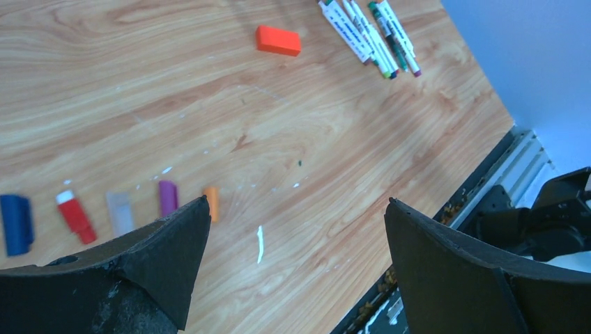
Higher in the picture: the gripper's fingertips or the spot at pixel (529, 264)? the gripper's fingertips
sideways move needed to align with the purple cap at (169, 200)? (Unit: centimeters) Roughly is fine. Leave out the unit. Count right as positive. -11
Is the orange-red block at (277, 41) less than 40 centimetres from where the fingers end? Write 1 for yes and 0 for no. 1
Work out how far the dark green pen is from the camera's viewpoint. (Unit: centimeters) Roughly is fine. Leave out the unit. 45
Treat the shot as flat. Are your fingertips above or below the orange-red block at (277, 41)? below
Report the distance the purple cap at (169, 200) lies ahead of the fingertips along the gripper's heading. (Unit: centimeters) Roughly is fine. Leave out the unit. 5
